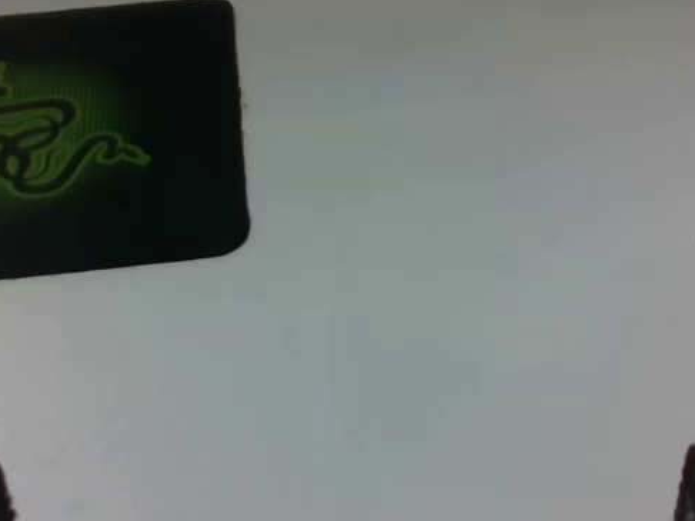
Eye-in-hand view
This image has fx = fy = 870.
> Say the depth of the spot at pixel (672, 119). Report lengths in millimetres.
approximately 549 mm
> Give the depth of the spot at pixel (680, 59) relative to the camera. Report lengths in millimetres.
approximately 587 mm
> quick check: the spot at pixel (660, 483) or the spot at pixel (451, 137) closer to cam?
the spot at pixel (660, 483)
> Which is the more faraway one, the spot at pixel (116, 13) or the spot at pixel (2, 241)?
the spot at pixel (116, 13)
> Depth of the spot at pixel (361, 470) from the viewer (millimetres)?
approximately 399 mm
